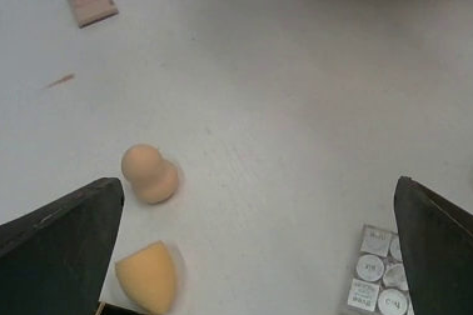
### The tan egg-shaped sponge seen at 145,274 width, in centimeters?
3.7

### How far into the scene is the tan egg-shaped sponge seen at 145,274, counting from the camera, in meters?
0.343

